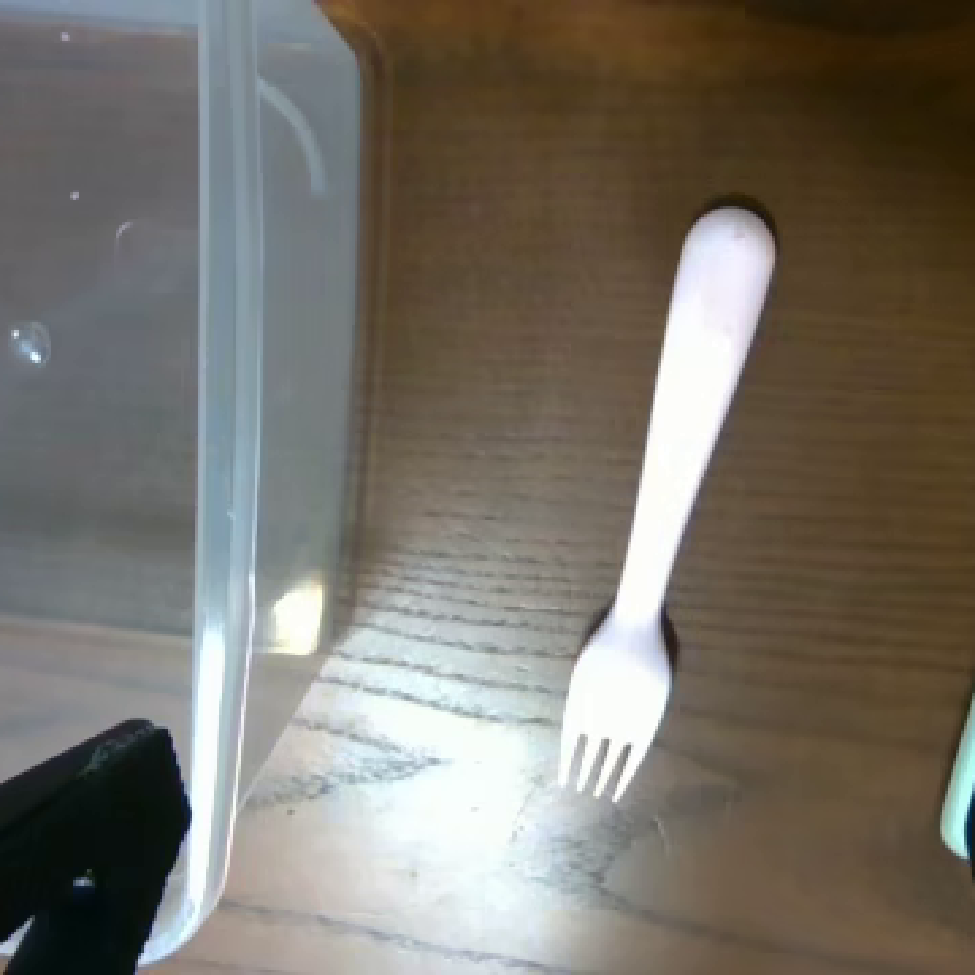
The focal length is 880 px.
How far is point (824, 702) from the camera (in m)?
0.234
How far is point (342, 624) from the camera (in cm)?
23.9
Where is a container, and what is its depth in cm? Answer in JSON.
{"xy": [33, 185], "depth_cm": 21.9}
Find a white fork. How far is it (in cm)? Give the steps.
Pixel: (616, 700)
Edge pixels: (593, 792), (739, 209)
Apparent span = √((739 - 593)² + (792 - 209)²) = 601 px
Actual span ≈ 15.7 cm
Depth = focal length × actual span / apparent span = 880 × 15.7 / 601 = 23.0 cm
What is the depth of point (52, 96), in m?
0.214
